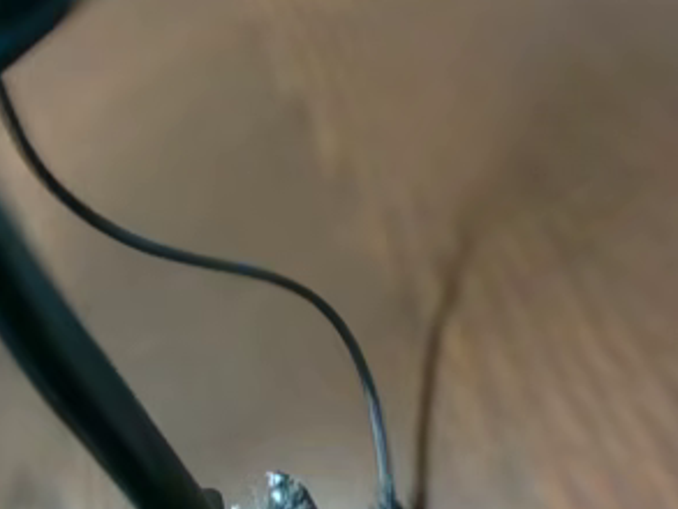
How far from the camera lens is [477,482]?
30.3 cm

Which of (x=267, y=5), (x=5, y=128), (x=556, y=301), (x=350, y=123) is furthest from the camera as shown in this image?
(x=5, y=128)

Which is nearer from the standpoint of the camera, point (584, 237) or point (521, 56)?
point (584, 237)

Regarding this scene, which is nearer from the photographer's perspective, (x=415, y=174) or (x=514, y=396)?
(x=514, y=396)

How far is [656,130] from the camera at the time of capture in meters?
0.350

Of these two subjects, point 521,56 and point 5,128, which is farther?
point 5,128

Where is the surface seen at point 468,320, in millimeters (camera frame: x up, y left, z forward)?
(-29, -55, 335)

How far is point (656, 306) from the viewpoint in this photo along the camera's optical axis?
1.033 feet

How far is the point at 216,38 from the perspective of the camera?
46.7cm

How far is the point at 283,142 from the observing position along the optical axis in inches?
16.23

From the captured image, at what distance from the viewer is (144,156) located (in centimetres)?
44.2

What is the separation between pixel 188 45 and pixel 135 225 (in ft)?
0.424

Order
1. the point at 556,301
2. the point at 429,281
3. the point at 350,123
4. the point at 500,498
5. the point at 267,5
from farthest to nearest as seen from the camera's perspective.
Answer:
the point at 267,5 → the point at 350,123 → the point at 429,281 → the point at 556,301 → the point at 500,498

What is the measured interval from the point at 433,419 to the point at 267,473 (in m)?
0.077

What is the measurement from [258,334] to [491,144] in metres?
0.143

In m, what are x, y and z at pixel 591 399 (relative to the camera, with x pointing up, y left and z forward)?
(-0.057, -0.097, 0.305)

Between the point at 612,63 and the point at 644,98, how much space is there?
2.5cm

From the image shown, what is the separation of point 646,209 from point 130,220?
0.261m

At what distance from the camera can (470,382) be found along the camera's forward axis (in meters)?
0.322

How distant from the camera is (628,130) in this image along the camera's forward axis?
0.354m

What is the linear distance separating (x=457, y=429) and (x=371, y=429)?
0.036m

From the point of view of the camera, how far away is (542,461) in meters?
0.299

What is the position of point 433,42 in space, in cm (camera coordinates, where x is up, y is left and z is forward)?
(11.0, -4.8, 41.1)
